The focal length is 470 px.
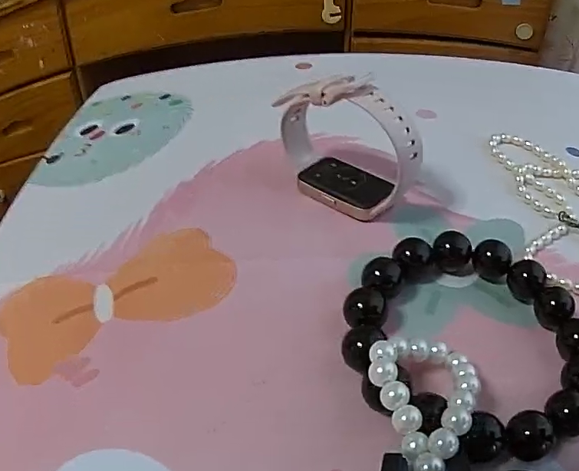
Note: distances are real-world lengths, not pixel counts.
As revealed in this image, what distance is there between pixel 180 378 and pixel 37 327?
76mm

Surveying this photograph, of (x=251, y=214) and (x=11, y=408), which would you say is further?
(x=251, y=214)

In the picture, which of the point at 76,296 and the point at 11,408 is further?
the point at 76,296

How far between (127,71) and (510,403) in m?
0.863

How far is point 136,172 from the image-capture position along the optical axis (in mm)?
249

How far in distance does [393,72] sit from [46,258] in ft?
0.822

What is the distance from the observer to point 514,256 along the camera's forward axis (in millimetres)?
175

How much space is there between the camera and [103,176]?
0.825ft

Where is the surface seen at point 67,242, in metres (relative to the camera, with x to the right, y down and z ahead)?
(-0.109, -0.003, 0.213)

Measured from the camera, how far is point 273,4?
0.713 meters

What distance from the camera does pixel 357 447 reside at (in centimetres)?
12.4

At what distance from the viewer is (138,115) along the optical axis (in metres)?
0.306

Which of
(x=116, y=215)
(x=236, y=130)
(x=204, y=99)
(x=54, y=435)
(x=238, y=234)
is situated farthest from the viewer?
(x=204, y=99)

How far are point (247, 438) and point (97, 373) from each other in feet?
0.207

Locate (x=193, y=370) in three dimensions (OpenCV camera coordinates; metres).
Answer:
(-0.033, 0.043, 0.151)

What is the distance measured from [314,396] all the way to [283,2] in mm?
717

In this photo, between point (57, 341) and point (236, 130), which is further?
point (236, 130)

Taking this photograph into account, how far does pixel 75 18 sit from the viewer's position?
72.0 centimetres

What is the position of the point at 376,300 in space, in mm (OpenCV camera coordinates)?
(28, 21, 150)

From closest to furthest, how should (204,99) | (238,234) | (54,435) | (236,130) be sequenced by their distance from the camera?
(54,435) < (238,234) < (236,130) < (204,99)

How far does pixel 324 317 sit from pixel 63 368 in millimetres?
101

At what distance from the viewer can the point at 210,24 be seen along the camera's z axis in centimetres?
73.9

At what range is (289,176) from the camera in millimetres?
227
